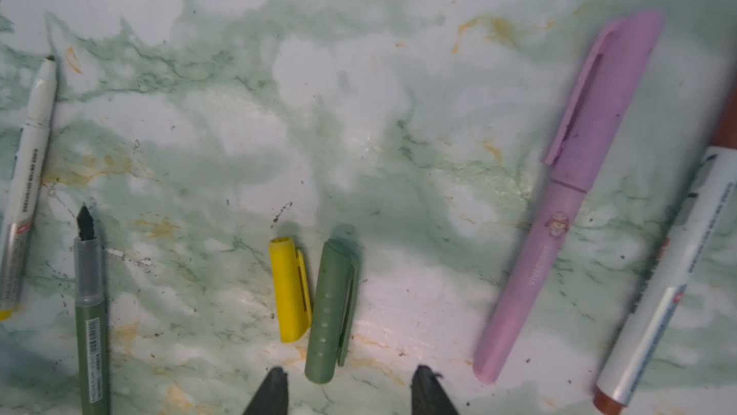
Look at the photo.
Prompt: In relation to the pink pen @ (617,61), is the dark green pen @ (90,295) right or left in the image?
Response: left

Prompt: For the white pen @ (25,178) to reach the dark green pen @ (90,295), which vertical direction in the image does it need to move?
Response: down

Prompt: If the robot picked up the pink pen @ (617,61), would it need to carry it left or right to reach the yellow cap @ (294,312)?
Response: left

